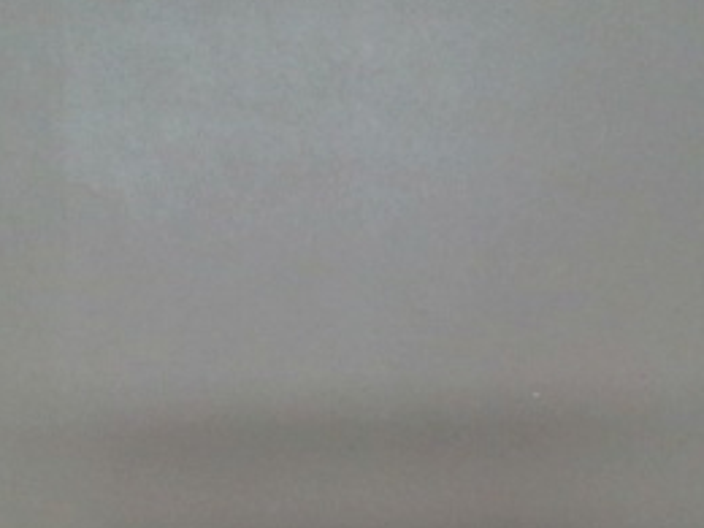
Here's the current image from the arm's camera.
Measure point (161, 345) to point (44, 6), straight line. [cm] Round it. Leave out the unit.
18

Point (282, 117) is how far from the camera in cm? Round it. Leave out the unit.
55

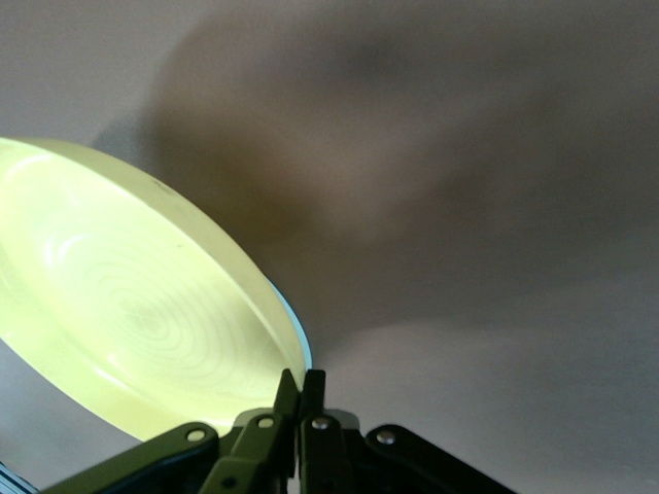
Measure point (628, 397) to point (283, 160), straight line. [cm] Round it. Leave out the unit.
18

Point (119, 35) is how far from the camera in cm? Round it. Leave out the unit.
17

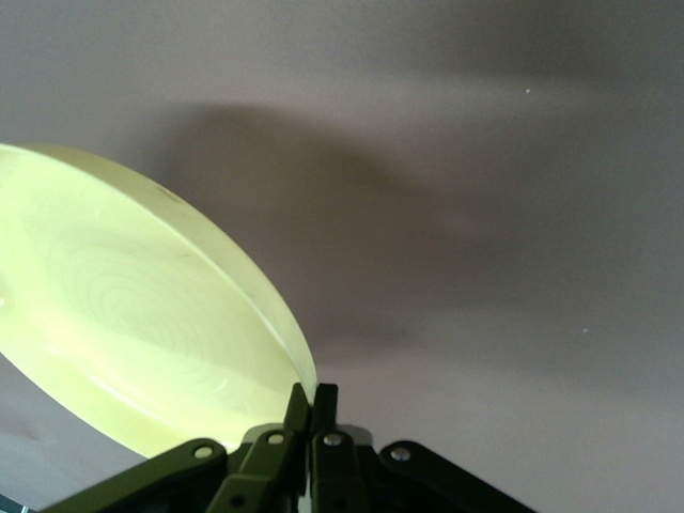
Measure point (306, 237) to point (336, 212), straight line. [cm] Round it. Leave out the unit.
3

Point (336, 212) is how far from the camera in cm? Round it. Leave out the unit.
23

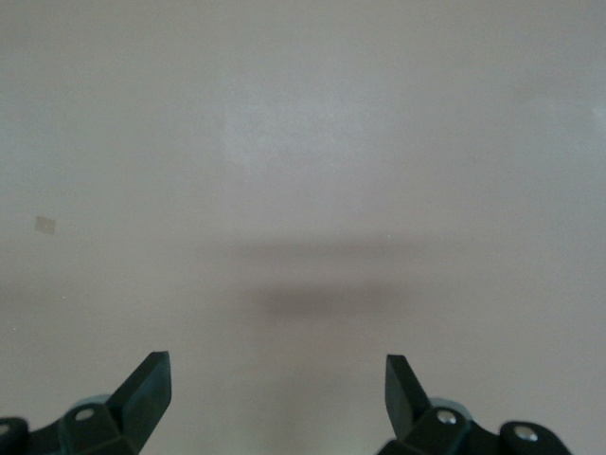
Measure point (420, 64) to point (499, 370), straight line. [cm] Round it. Leave out the unit.
49

Point (279, 67) is how far from the camera in cm? Round it. Leave out the unit.
53

